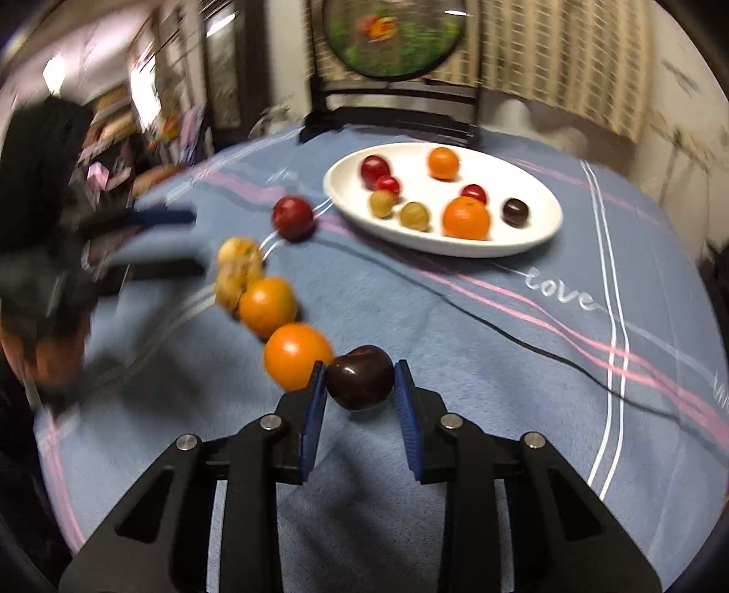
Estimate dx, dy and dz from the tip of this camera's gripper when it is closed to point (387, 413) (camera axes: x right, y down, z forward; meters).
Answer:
(0.013, 0.026, 0.013)

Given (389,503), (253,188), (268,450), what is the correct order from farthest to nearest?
1. (253,188)
2. (389,503)
3. (268,450)

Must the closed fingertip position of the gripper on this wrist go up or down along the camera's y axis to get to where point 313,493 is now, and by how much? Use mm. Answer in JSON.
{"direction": "down", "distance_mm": 61}

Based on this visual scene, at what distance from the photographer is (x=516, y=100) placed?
2.381ft

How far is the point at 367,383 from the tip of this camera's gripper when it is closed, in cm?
1.8

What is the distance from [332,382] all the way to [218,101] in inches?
78.82

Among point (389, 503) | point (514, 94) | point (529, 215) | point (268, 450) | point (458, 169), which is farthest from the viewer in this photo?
point (514, 94)

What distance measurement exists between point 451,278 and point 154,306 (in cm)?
26.3

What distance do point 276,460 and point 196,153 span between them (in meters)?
2.111

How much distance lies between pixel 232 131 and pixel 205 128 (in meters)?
0.298

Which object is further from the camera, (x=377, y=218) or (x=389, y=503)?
(x=377, y=218)

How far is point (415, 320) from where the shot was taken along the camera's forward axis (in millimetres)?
181

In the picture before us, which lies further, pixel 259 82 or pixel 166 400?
pixel 259 82

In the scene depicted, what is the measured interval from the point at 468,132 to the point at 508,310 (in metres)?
0.380

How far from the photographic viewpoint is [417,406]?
0.289 feet

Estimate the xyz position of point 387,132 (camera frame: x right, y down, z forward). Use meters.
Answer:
(0.056, -0.340, 0.503)

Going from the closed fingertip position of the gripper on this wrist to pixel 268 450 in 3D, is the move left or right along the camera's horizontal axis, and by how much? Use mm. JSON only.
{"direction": "left", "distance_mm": 27}

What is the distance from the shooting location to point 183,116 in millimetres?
1437

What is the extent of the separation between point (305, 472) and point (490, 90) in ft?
3.918

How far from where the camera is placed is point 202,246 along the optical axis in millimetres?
268

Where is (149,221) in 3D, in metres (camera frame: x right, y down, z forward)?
(-0.156, -0.056, 0.157)

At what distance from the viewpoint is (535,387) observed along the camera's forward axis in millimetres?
138

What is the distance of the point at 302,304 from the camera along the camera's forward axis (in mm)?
203

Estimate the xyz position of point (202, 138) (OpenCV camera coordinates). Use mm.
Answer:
(-1105, -1109, 1490)

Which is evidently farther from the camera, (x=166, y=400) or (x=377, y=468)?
(x=166, y=400)

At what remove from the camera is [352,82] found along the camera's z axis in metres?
1.053

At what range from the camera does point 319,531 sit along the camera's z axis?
99 millimetres
